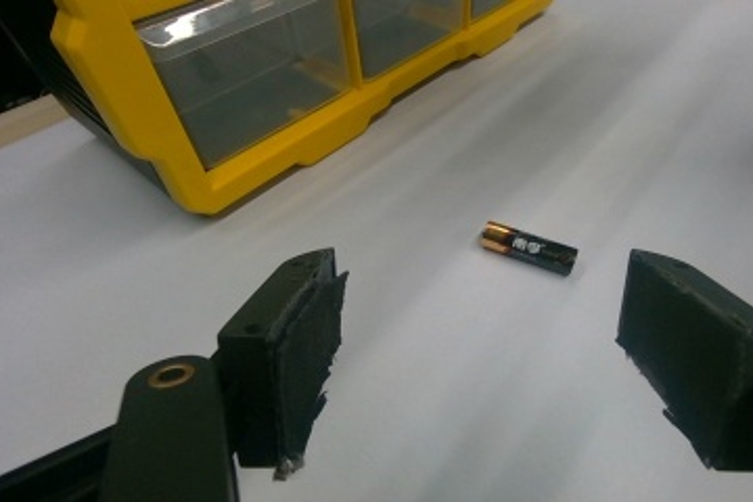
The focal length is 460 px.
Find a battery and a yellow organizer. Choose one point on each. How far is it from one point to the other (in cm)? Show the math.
Battery: pixel (513, 243), depth ≈ 23.6 cm
Yellow organizer: pixel (237, 86), depth ≈ 23.8 cm
Offset in the image plane ≈ 16.7 cm
Depth offset = 23.8 - 23.6 = 0.2 cm
Total distance = √(offset in the image plane² + depth offset²) = √(16.7² + 0.2²) = 16.7 cm
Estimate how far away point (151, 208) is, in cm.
27.1
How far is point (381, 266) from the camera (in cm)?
24.2
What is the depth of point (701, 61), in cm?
38.4
